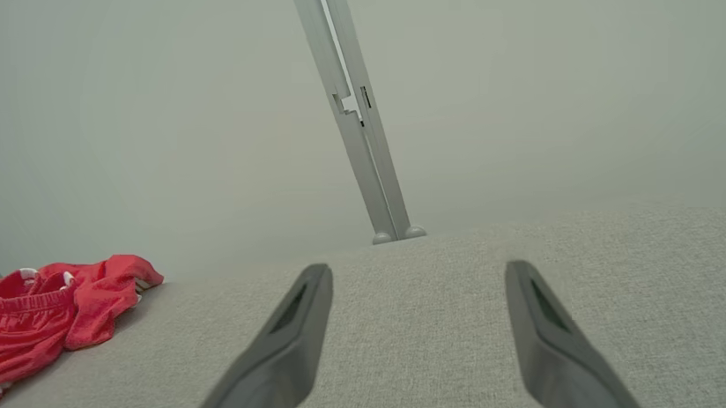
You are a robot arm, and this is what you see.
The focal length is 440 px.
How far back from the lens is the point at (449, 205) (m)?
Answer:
Looks like 0.779 meters.
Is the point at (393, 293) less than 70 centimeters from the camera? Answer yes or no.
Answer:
Yes
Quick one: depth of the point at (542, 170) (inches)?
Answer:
Estimated at 28.0 inches.
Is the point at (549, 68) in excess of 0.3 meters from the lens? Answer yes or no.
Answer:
Yes
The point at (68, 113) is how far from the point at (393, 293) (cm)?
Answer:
It comes to 81.7 centimeters.
